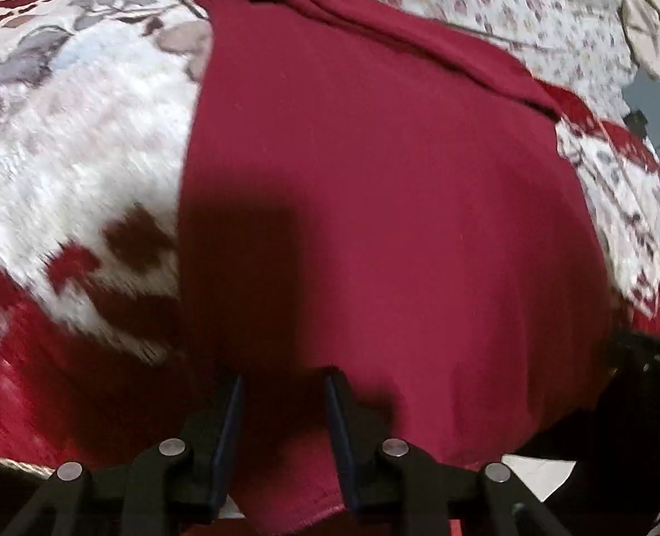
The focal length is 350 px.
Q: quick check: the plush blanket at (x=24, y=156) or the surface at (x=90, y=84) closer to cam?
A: plush blanket at (x=24, y=156)
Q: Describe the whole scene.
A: A dark red piece of cloth, possibly a garment, is spread over a fuzzy blanket patterned in white and red. Two black gripper fingers reach in from the bottom edge and cast shadows over the cloth. Light fabric with a floral pattern is visible toward the top right.
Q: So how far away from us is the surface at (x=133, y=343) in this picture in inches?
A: 4.1
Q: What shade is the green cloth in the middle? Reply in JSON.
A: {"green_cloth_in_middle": false, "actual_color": "dark red"}
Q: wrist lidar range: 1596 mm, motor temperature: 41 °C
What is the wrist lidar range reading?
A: The wrist lidar range reading is 1596 mm.
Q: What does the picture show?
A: A black gripper is positioned over a dark red cloth lying on a patterned red and white blanket.
